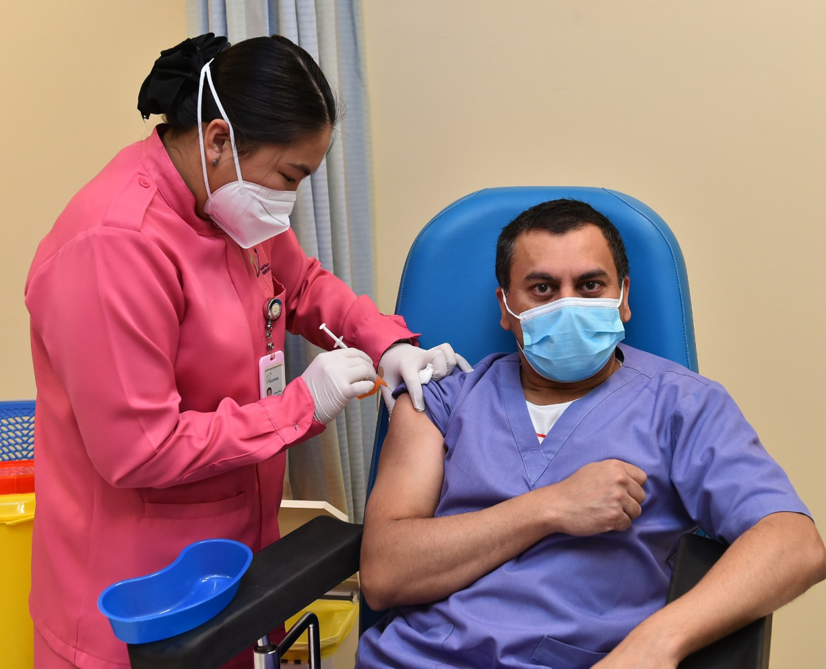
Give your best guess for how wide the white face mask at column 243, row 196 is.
I'd estimate 0.11 meters.
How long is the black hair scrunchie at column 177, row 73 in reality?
I'd guess 0.13 meters.
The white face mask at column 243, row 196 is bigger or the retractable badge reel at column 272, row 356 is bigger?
The white face mask.
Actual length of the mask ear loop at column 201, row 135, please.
Somewhere around 0.16 meters.
